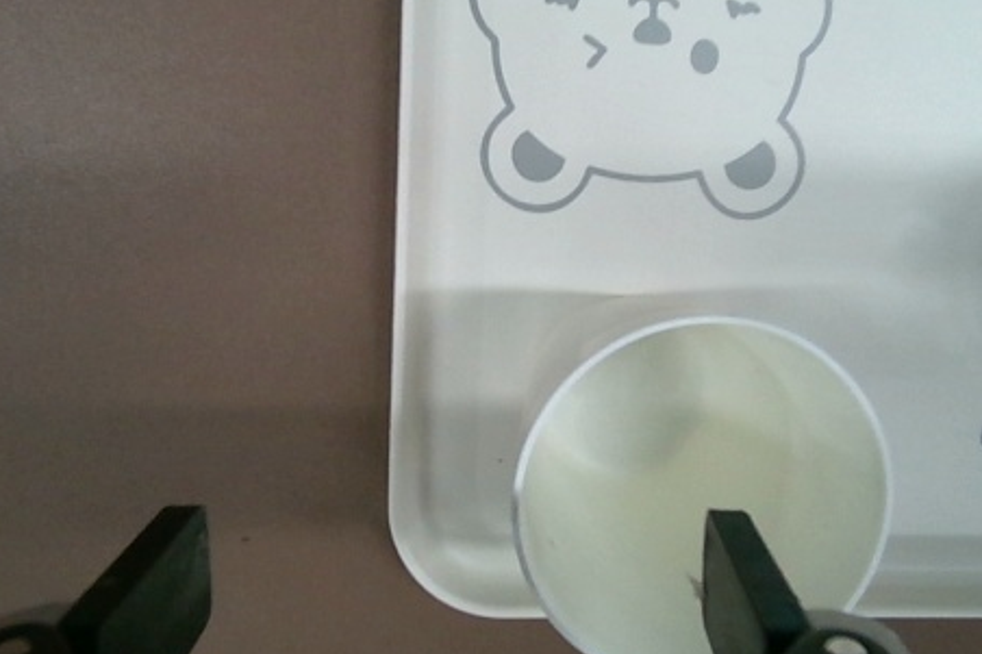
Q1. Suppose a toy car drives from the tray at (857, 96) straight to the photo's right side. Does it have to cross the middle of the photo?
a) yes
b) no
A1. b) no

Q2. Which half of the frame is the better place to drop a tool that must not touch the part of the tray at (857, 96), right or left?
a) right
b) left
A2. b) left

